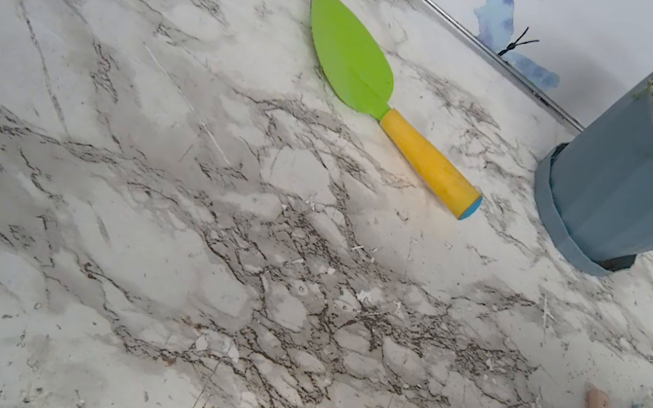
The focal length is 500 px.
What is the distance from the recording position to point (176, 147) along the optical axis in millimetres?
324

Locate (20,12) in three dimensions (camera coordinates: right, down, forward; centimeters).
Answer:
(-18.1, -10.4, 31.3)

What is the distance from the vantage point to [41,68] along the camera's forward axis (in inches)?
11.95

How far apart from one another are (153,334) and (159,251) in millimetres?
47

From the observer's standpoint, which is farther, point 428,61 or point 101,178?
point 428,61

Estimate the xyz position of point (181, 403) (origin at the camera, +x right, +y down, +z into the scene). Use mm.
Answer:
(-78, 102, 259)

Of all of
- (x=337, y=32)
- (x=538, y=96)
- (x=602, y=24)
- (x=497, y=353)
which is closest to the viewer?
(x=497, y=353)

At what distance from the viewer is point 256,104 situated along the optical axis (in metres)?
0.369

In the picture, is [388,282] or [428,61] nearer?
[388,282]

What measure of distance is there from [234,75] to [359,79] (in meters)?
0.105

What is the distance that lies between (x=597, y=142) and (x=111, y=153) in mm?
379

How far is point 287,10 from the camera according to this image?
0.426m

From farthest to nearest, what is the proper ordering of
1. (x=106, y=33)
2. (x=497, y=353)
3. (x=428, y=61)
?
(x=428, y=61), (x=497, y=353), (x=106, y=33)

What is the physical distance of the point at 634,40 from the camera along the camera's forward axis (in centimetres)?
53.1

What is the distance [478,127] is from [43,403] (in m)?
0.412

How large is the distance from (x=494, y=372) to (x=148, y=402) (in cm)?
25.4

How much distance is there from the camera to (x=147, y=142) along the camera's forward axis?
315 mm

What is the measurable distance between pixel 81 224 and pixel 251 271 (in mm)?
99

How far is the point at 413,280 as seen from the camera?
0.371 metres

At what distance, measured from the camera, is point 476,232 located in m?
0.427

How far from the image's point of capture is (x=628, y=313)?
0.488m

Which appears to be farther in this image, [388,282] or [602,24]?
[602,24]

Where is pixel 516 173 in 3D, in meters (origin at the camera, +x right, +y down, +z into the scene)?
(0.185, -0.025, 0.489)
